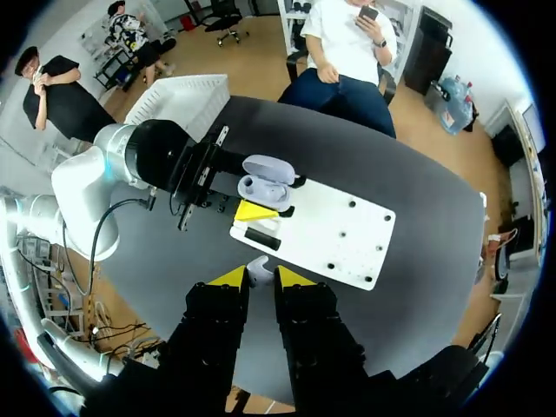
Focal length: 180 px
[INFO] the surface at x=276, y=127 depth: 40.9 cm.
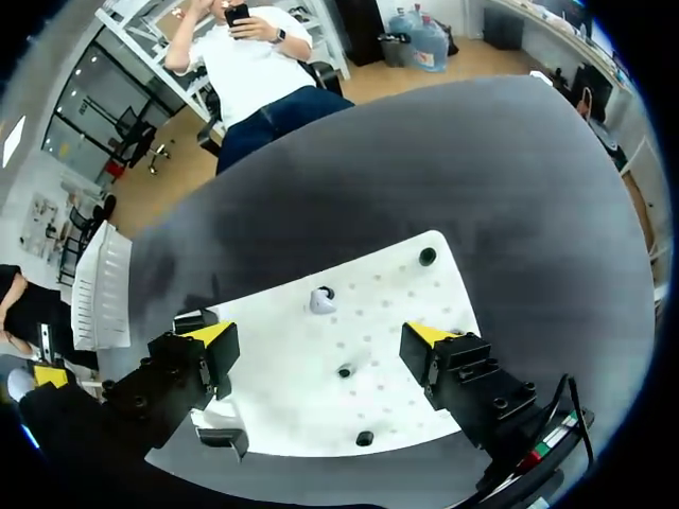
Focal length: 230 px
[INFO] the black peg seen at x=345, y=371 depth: 13.9 cm.
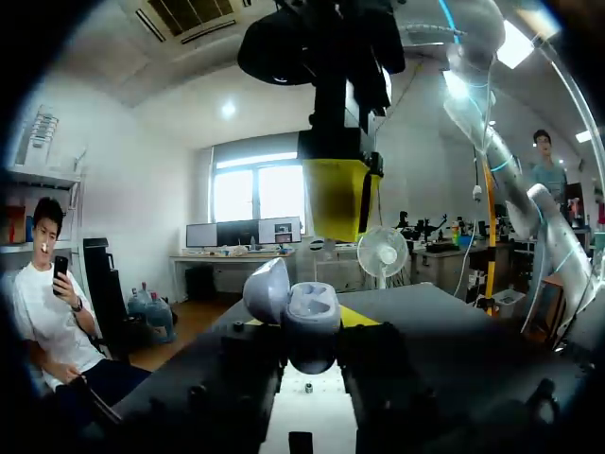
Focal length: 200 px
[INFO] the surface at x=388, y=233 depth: 117.4 cm.
